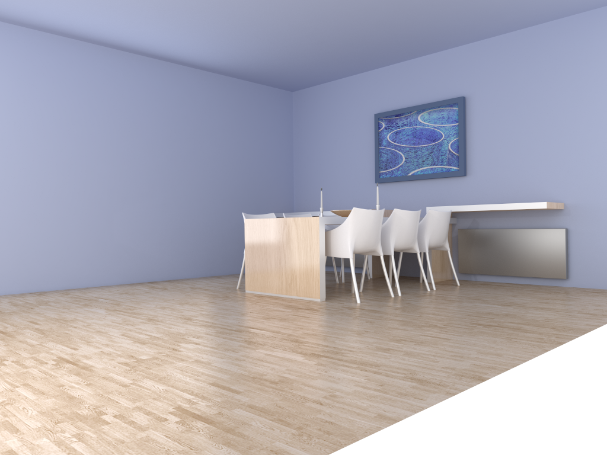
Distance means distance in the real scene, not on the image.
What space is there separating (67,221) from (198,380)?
4.08m

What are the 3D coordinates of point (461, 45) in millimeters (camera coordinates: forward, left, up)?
(6044, -1816, 2089)

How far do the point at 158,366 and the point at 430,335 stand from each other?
151 centimetres

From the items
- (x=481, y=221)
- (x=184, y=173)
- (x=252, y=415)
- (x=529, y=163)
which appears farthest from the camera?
(x=184, y=173)

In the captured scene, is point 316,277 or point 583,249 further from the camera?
point 583,249

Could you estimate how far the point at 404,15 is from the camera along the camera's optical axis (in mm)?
5161

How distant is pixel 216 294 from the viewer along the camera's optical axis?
198 inches

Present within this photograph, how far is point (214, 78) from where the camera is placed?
6987 millimetres

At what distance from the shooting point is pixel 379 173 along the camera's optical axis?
268 inches

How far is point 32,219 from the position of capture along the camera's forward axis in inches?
211

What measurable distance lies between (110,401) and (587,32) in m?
5.35

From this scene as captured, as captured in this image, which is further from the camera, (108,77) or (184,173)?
(184,173)

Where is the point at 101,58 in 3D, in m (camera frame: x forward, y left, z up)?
(5.90, 2.26, 1.90)

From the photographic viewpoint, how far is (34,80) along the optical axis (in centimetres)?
540

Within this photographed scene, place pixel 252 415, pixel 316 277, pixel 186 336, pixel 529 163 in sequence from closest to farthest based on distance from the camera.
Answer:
1. pixel 252 415
2. pixel 186 336
3. pixel 316 277
4. pixel 529 163

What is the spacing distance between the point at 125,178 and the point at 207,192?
1141 mm

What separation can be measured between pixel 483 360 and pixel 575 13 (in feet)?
14.0

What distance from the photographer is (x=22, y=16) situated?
5.07m

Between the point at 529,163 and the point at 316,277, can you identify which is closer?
the point at 316,277

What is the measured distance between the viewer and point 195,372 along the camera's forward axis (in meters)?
2.30

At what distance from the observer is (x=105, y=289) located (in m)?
5.56

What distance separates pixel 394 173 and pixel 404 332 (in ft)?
12.5

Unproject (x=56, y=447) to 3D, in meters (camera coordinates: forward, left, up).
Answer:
(1.52, 0.72, -0.64)
